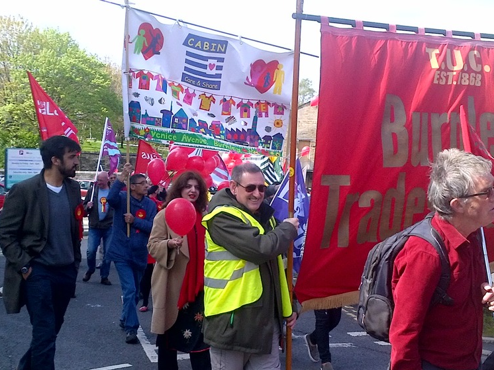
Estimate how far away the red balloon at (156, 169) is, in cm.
793.8
